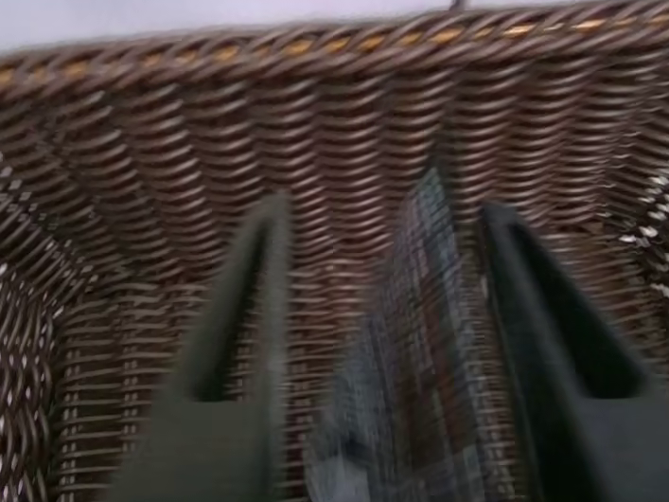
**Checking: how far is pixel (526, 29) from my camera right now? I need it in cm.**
About 17.2cm.

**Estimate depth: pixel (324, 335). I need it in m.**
About 0.230m.

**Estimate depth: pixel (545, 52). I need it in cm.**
About 17.3cm.

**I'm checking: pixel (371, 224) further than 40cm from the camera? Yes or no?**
No.

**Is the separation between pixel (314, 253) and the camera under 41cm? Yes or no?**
Yes.

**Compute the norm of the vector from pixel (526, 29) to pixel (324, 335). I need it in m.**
About 0.126m.

